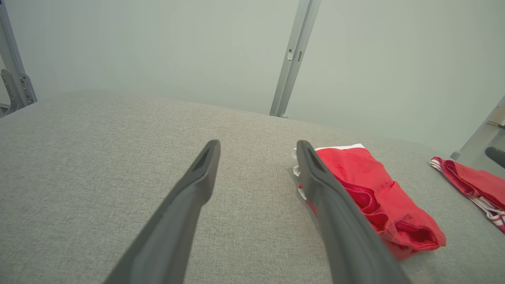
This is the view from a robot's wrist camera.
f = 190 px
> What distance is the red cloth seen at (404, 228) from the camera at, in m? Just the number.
0.201
